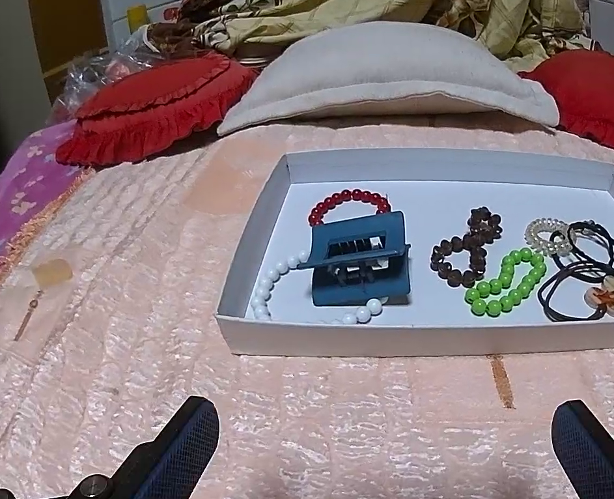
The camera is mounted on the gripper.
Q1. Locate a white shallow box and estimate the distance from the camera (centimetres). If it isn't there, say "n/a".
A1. column 234, row 326, 21.9 centimetres

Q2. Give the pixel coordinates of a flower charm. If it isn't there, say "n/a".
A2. column 609, row 298

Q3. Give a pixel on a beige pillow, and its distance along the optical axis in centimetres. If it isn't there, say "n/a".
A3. column 384, row 78, 45.5 centimetres

